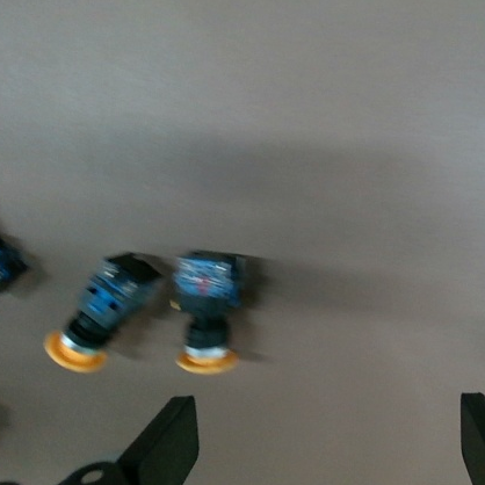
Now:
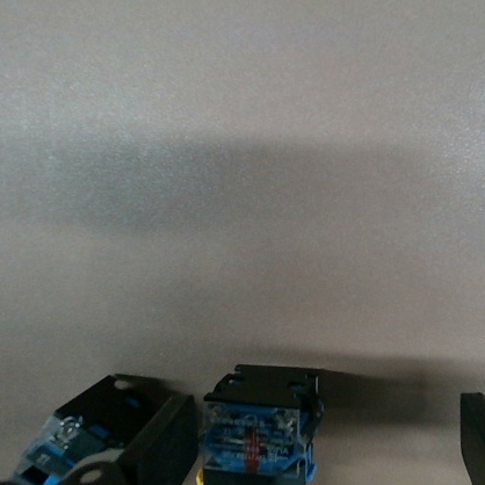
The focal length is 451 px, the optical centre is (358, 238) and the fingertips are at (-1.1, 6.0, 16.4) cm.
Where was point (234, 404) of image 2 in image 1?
[193, 260]
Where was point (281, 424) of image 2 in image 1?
[219, 272]
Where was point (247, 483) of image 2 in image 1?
[199, 300]
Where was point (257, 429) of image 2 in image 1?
[205, 274]
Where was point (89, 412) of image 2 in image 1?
[121, 264]
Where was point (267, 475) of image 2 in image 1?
[210, 296]
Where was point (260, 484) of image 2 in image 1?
[206, 301]
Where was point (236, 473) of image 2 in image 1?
[193, 295]
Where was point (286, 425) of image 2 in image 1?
[222, 273]
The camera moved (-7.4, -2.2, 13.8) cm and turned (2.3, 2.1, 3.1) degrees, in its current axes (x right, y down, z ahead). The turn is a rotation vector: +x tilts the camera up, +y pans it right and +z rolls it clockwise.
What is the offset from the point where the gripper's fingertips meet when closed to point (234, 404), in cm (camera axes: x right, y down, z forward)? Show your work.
Same point in image 1: (193, 260)
Lens distortion: small
Corrected for the turn = (193, 260) rotated by (-2.3, -2.1, -3.1) degrees = (175, 288)
Disparity in y = 288 - 404 = -116 px
Pixels from centre = 288 - 238 = 50 px
Depth = (focal length * move down - pixels from centre * move ahead) / disparity = (451 * (-2.2) - 50 * 13.8) / (-116) = (-992.2 - 690) / (-116) = -1682.2 / (-116) = 14.5 cm
Right of the camera = (x - centre x) * depth / focal length = (234 - 358) * 14.5 / 451 = -4.0 cm
Down from the camera = (y - centre y) * depth / focal length = (404 - 238) * 14.5 / 451 = 5.3 cm
From the fingertips = (right, down, depth) - fingertips = (-4.0, 5.3, 14.5) - (-1.1, 6.0, 16.4) = (-2.9, -0.7, -1.9) cm
Between the fingers? maybe
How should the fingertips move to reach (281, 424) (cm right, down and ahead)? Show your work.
Same point in image 1: (219, 272)
Lens distortion: small
Corrected for the turn = (219, 272) rotated by (-2.3, -2.1, -3.1) degrees = (203, 299)
Disparity in y = 299 - 424 = -125 px
Pixels from centre = 299 - 238 = 61 px
Depth = (focal length * move down - pixels from centre * move ahead) / disparity = (451 * (-2.2) - 61 * 13.8) / (-125) = (-992.2 - 841.8) / (-125) = -1834 / (-125) = 14.7 cm
Right of the camera = (x - centre x) * depth / focal length = (281 - 358) * 14.7 / 451 = -2.5 cm
Down from the camera = (y - centre y) * depth / focal length = (424 - 238) * 14.7 / 451 = 6.1 cm
From the fingertips = (right, down, depth) - fingertips = (-2.5, 6.1, 14.7) - (-1.1, 6.0, 16.4) = (-1.4, 0.1, -1.7) cm
Between the fingers? yes
